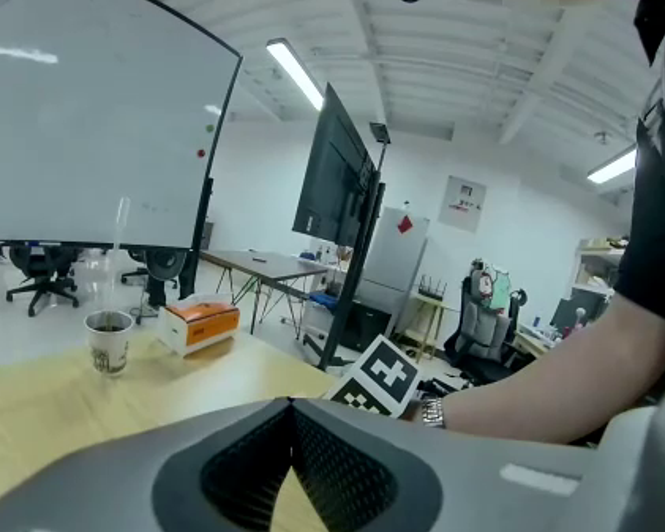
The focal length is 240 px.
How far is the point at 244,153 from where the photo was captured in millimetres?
3662

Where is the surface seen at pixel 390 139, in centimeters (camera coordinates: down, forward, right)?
(-165.8, 299.2, 80.1)

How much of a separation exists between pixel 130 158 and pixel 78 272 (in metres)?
2.518

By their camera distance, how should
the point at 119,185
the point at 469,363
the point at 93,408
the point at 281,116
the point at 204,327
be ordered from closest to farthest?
the point at 93,408 → the point at 204,327 → the point at 119,185 → the point at 469,363 → the point at 281,116

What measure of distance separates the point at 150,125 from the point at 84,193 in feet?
1.041

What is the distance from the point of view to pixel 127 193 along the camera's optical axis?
0.606 metres

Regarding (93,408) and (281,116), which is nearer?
(93,408)

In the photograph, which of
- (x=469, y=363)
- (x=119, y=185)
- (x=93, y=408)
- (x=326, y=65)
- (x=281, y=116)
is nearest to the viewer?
(x=93, y=408)

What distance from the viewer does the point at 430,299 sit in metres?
2.486

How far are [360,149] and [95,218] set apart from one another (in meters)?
1.363

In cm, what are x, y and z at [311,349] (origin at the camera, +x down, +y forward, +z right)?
(76.6, 209.1, -17.5)

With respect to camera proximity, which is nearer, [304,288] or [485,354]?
[485,354]

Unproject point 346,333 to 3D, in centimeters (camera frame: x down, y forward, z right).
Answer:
(69.2, 239.2, 15.5)

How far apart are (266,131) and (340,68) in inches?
68.73

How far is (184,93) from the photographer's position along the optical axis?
2.155ft

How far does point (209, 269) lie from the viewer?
346.7 centimetres

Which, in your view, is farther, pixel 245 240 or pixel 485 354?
pixel 245 240

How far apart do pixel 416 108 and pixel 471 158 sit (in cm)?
91.3

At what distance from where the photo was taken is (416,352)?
2.653 m

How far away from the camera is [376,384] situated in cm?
21.2

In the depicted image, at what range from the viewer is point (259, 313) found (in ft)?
8.238

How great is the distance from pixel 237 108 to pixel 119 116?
3850 millimetres

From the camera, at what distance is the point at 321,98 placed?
91.03 inches
